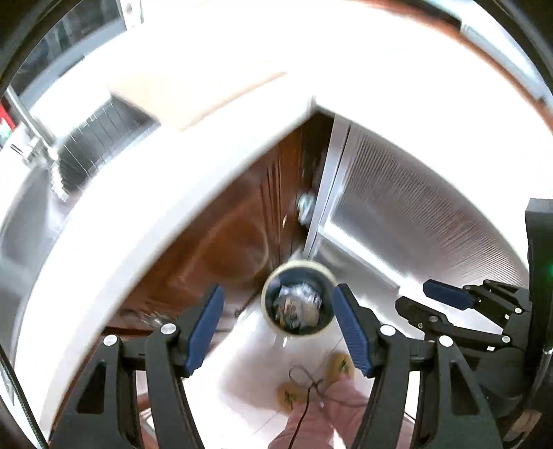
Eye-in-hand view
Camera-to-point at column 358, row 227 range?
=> 38.4cm
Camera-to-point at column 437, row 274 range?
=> 28.9cm
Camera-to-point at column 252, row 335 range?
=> 76.6cm
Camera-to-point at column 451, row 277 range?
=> 26.2cm
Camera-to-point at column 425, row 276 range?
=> 31.9cm
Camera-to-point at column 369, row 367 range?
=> 6.1cm
